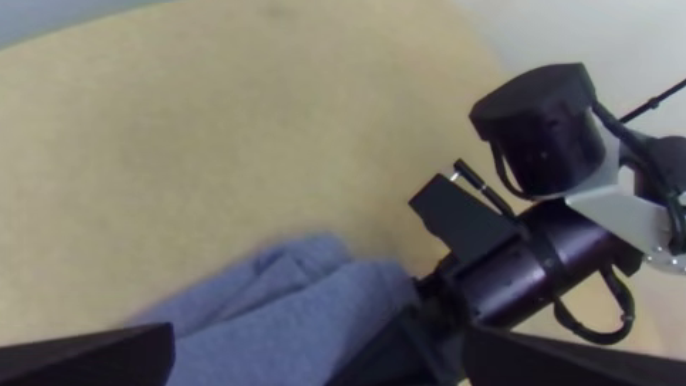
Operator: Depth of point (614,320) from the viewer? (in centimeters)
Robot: About 55 cm from the camera.
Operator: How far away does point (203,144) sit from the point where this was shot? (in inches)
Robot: That's 14 in.
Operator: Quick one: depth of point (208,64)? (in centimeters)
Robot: 38 cm from the camera.
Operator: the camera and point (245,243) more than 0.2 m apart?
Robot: yep
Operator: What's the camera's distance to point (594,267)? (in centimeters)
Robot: Maybe 27 cm.
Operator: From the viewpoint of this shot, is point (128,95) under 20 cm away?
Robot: nope
